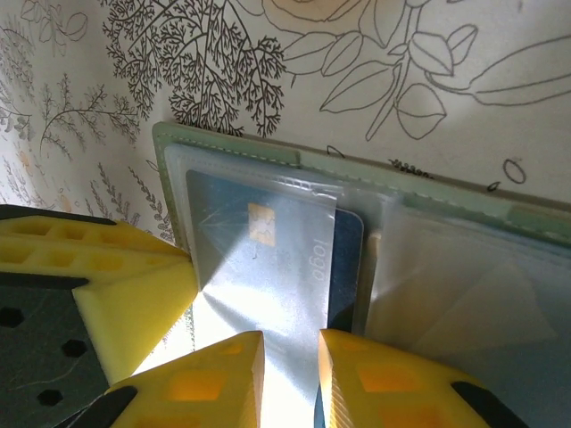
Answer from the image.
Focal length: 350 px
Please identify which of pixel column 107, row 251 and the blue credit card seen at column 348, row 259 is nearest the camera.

the blue credit card seen at column 348, row 259

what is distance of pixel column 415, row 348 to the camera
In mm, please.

78 mm

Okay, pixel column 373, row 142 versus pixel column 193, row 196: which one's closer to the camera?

pixel column 373, row 142

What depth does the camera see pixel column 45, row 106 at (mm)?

178 mm

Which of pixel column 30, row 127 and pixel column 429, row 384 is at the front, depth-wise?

pixel column 429, row 384

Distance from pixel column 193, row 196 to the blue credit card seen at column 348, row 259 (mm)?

54 mm

